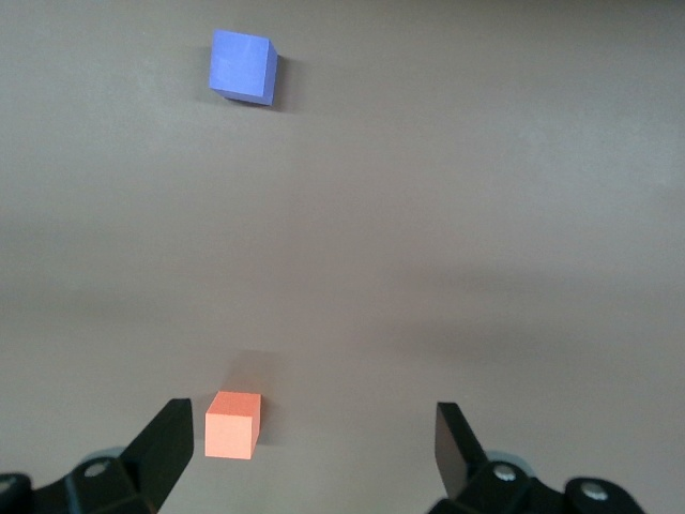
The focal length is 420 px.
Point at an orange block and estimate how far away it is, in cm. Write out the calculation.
Location: (231, 424)
Endpoints: (230, 458), (234, 392)
Size in pixels = √((234 − 230)² + (458 − 392)²) = 66 px
Real size ≈ 8.5 cm
Distance = focal length × real size ÷ size in pixels = 420 × 8.5 ÷ 66 = 54.1 cm
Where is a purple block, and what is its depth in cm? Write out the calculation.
Location: (243, 66)
Endpoints: (210, 63), (276, 71)
Size in pixels = √((276 − 210)² + (71 − 63)²) = 66 px
Real size ≈ 7.3 cm
Distance = focal length × real size ÷ size in pixels = 420 × 7.3 ÷ 66 = 46.5 cm
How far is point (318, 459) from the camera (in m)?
0.615
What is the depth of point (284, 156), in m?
0.522
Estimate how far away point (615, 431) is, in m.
0.613
